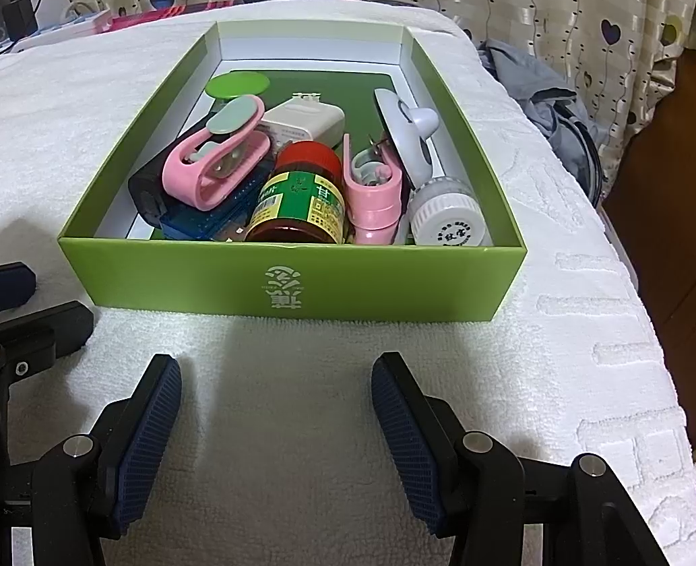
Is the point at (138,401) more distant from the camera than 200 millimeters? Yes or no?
no
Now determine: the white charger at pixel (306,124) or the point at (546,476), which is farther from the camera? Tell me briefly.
The white charger at pixel (306,124), by depth.
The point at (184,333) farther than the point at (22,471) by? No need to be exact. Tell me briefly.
Roughly 73 millimeters farther from the camera.
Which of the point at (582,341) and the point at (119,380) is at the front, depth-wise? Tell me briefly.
The point at (119,380), it seems.
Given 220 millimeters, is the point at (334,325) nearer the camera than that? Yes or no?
yes
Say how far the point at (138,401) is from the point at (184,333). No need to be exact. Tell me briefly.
Roughly 47 millimeters.
